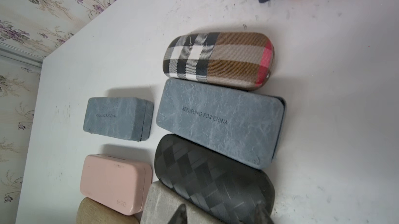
1. How far must the fingertips go to be at the black case at pixel 210,176, in cm?
7.4 centimetres.
